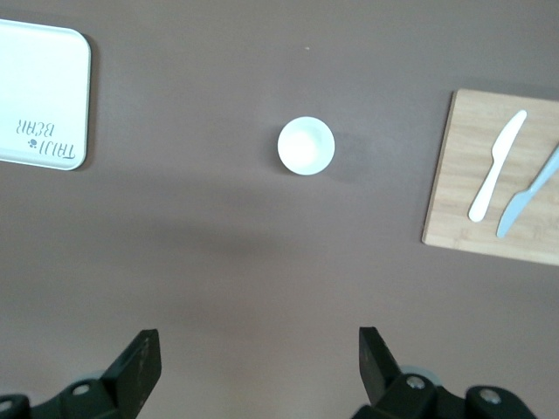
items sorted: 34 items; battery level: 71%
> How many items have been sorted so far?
So far, 34 items have been sorted.
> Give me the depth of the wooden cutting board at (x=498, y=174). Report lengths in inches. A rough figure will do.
20in
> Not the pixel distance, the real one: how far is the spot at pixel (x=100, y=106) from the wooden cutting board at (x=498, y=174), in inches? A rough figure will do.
25in
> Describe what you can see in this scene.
A grey surface holds a pale tray with printed lettering at the upper left, a small round white cup or bowl near the middle, and a wooden board with two knives on the right. Two black gripper parts reach in from the bottom edge.
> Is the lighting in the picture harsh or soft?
The lighting is fairly soft and even, with only gentle shadows around the objects.
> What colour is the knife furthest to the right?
It is light blue.
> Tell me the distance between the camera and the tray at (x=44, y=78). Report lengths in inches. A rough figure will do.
21in
